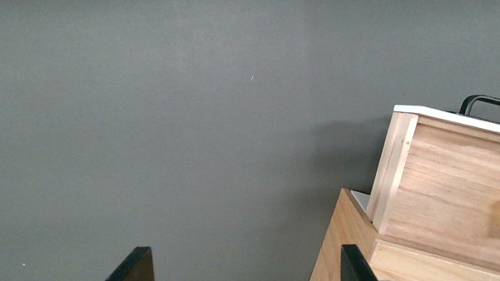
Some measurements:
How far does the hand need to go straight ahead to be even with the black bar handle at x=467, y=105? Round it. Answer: roughly 0.25 meters
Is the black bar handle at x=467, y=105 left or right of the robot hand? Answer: right
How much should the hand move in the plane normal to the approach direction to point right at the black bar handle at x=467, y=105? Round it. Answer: 0.26 meters right, 0.09 meters up
